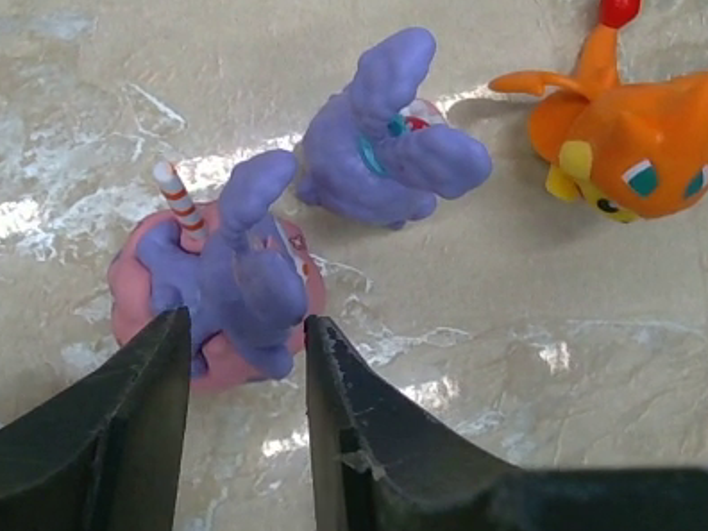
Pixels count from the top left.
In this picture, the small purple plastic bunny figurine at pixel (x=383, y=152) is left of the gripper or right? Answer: Right, that's it.
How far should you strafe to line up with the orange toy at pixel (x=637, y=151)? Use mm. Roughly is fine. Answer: Something like 98 mm right.
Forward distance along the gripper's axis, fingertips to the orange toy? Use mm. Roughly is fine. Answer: Roughly 49 mm.
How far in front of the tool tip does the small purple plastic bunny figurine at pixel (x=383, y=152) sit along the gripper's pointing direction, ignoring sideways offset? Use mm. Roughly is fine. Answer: It's 38 mm.
